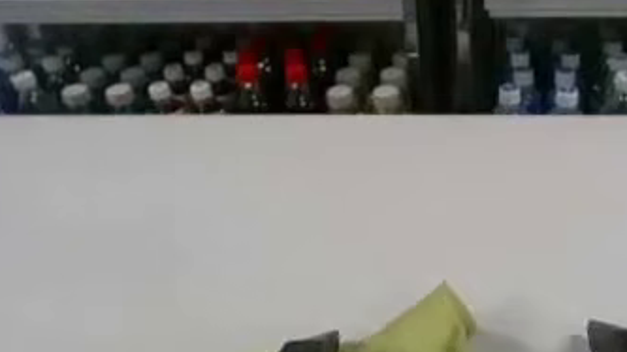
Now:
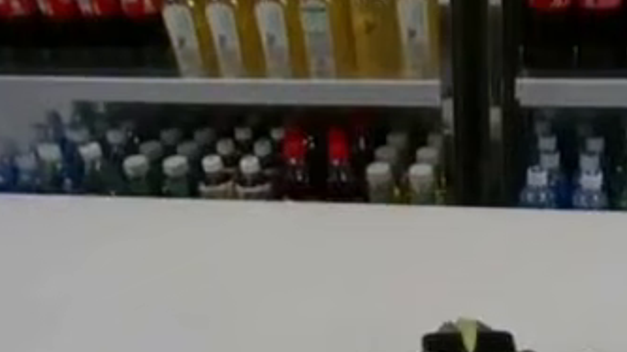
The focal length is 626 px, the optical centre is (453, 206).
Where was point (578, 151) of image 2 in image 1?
[553, 67]
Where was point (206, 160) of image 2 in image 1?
[152, 88]
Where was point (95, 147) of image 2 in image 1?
[28, 76]
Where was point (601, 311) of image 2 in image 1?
[582, 228]
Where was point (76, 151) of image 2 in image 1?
[8, 81]
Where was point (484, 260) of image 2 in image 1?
[447, 175]
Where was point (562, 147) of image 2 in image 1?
[535, 64]
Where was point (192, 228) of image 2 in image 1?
[109, 150]
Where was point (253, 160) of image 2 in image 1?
[204, 86]
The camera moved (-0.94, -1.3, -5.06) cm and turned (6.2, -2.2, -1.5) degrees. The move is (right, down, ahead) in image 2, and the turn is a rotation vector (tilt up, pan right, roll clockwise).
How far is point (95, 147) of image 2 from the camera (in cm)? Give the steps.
Same point in image 1: (28, 76)
Lens distortion: small
With the camera's turn undone = (28, 76) rotated by (-6.2, 2.2, 1.5) degrees = (72, 137)
Parallax in x = 72 - 95 = -23 px
Pixels from centre = 72 - 453 = -381 px
Depth = (focal length * move right - pixels from centre * move ahead) / parallax = (626 * (-0.94) - (-381) * (-5.06)) / (-23) = (-588.44 - 1927.86) / (-23) = -2516.3 / (-23) = 109.4 cm
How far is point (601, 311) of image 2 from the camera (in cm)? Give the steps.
Same point in image 1: (582, 228)
Lens distortion: small
With the camera's turn undone = (582, 228) rotated by (-6.2, 2.2, 1.5) degrees = (607, 301)
Parallax in y = 301 - 311 = -10 px
Pixels from centre = 301 - 206 = 95 px
Depth = (focal length * move down - pixels from centre * move ahead) / parallax = (626 * (-1.3) - 95 * (-5.06)) / (-10) = (-813.8 - (-480.7)) / (-10) = -333.1 / (-10) = 33.3 cm
